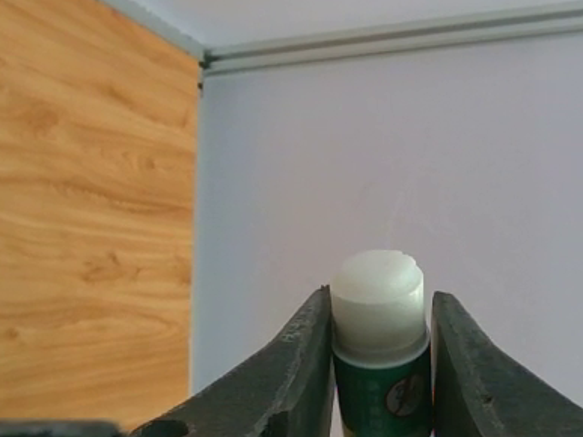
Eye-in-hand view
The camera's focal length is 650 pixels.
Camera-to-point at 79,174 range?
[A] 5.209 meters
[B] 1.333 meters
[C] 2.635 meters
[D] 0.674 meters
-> [D]
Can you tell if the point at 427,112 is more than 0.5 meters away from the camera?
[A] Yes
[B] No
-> [A]
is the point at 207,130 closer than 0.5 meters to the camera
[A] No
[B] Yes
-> [A]
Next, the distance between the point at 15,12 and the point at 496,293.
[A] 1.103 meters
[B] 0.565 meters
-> [B]
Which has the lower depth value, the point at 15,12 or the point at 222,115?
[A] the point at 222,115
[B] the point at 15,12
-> [B]
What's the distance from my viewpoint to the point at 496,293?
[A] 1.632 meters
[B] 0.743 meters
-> [B]
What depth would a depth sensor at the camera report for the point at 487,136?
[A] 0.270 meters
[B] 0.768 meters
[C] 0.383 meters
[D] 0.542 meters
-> [B]
